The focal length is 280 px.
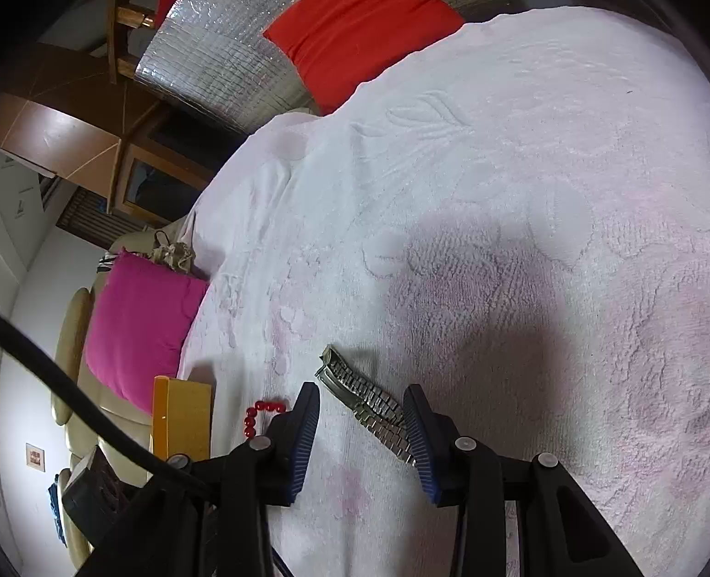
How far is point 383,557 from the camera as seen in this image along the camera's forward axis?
0.104 m

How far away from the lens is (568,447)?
0.078 meters

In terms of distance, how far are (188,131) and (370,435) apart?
3.550ft

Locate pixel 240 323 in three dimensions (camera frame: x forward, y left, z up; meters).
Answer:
(0.333, 0.145, -0.042)

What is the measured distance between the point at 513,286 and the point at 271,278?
254 millimetres

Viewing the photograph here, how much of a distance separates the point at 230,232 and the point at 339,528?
573 mm

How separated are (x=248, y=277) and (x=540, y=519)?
0.393 meters

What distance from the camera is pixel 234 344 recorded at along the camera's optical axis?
329 millimetres

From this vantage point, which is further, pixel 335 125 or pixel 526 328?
pixel 335 125

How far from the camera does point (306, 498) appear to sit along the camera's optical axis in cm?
16.0

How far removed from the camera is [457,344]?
0.135m

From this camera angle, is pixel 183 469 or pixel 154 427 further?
pixel 154 427

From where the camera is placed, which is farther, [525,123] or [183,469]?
[525,123]

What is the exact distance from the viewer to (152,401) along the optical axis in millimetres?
514

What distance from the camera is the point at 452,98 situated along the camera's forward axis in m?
0.218

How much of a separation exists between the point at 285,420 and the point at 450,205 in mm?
155

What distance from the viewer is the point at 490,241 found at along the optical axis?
0.142m

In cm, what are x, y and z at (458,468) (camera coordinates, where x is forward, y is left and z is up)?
(6.6, -3.1, -5.2)

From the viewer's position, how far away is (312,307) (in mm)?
229

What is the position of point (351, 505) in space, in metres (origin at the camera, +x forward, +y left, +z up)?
(0.134, 0.002, -0.131)

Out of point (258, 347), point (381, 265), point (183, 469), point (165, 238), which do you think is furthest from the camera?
point (165, 238)

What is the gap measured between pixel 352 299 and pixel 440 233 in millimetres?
76

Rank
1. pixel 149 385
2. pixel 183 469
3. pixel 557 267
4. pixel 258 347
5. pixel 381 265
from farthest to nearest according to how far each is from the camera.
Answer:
pixel 149 385 → pixel 258 347 → pixel 381 265 → pixel 557 267 → pixel 183 469
